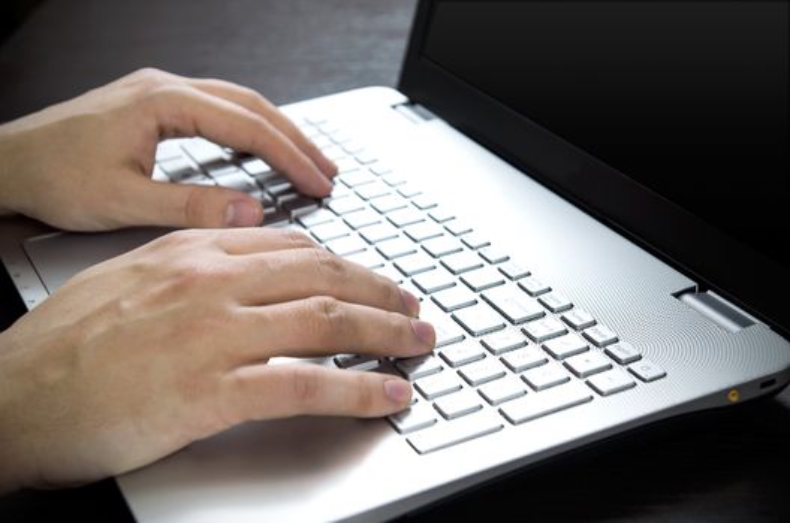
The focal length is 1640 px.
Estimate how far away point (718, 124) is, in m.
0.641
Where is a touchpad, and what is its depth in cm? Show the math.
Location: (81, 251)
Endpoints: (32, 262), (171, 229)
Size in pixels = √((171 − 32)² + (262 − 229)²) = 143 px
Real size ≈ 6.2 cm
Depth = focal length × real size ÷ size in pixels = 1640 × 6.2 ÷ 143 = 71.1 cm
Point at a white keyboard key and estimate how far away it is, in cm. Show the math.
Location: (455, 432)
Endpoints: (410, 444), (500, 419)
Size in pixels = √((500 − 410)² + (444 − 419)²) = 93 px
Real size ≈ 3.3 cm
Depth = focal length × real size ÷ size in pixels = 1640 × 3.3 ÷ 93 = 58.2 cm
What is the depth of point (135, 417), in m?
0.561
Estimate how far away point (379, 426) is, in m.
0.578
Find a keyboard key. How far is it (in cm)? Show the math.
Location: (545, 402)
Endpoints: (503, 414), (588, 390)
Size in pixels = √((588 − 503)² + (414 − 390)²) = 88 px
Real size ≈ 3.2 cm
Depth = focal length × real size ÷ size in pixels = 1640 × 3.2 ÷ 88 = 59.6 cm
